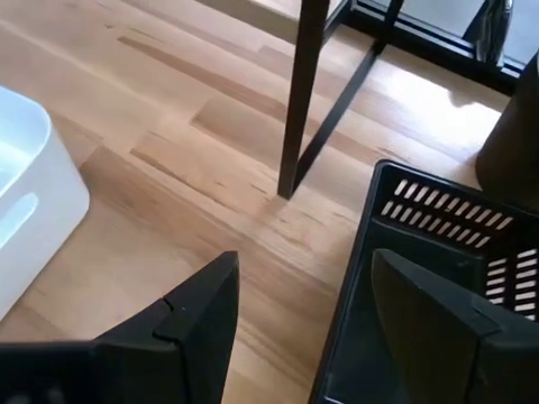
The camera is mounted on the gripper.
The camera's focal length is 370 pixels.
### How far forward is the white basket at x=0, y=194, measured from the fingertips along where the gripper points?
2.7 in.

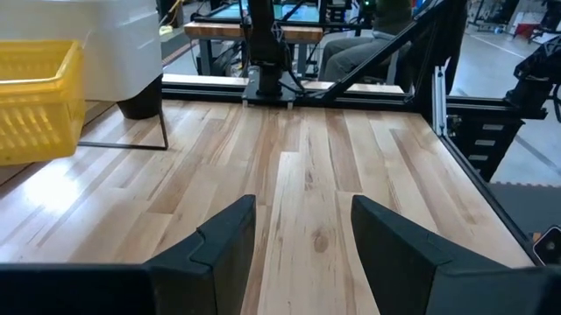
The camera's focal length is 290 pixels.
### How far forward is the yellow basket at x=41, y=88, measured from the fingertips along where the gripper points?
4.5 in.

